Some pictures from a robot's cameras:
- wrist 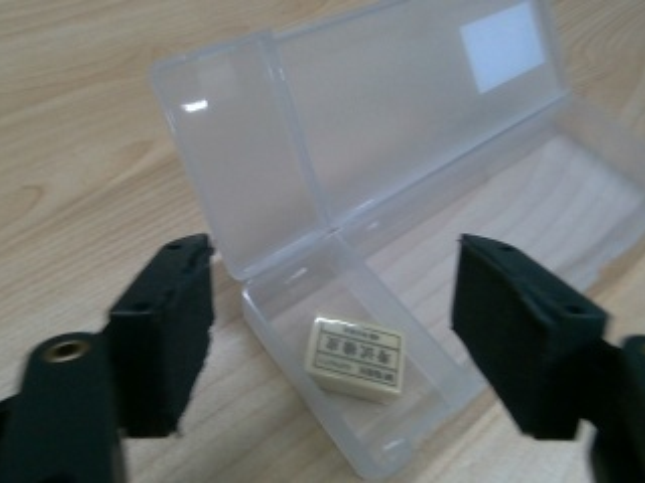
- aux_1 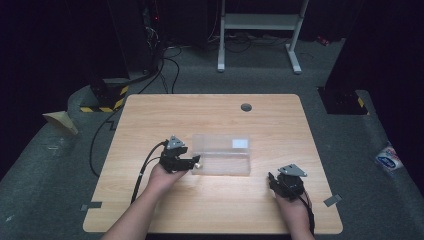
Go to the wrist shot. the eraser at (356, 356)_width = 3.3 centimeters
